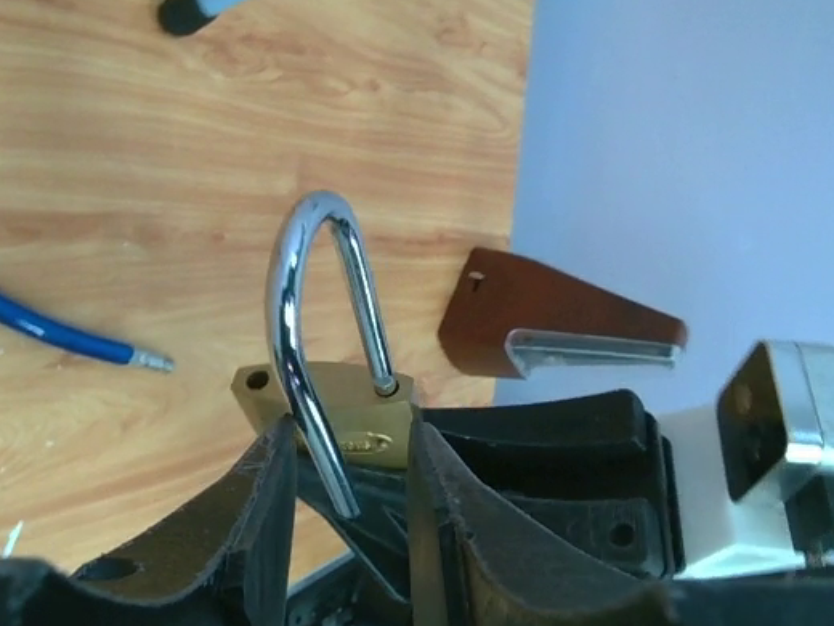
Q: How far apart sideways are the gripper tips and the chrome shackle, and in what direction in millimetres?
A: 8 mm left
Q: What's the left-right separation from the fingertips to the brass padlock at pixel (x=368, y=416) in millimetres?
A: 4 mm right
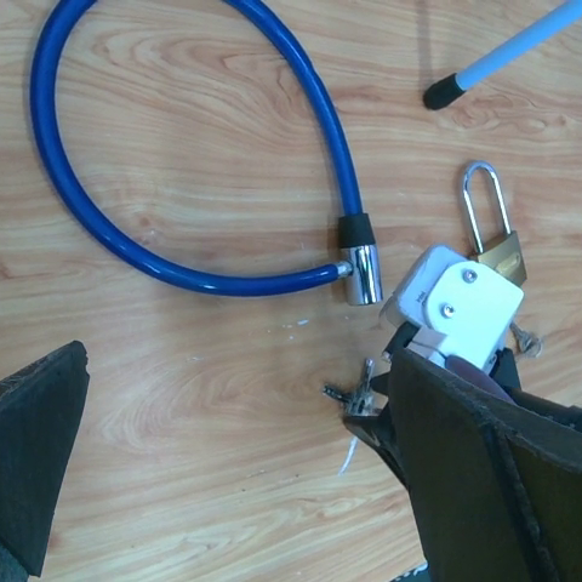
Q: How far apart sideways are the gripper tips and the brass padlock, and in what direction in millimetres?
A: 215 mm right
